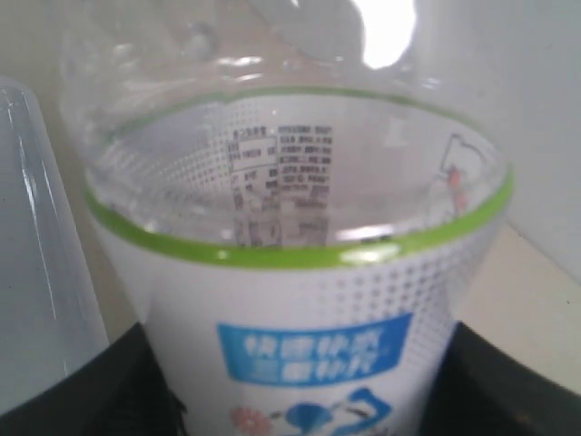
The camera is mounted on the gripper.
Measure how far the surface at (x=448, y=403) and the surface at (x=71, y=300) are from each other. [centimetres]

17.4

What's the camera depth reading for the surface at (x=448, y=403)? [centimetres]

7.8

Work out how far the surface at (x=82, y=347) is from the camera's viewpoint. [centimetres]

18.4

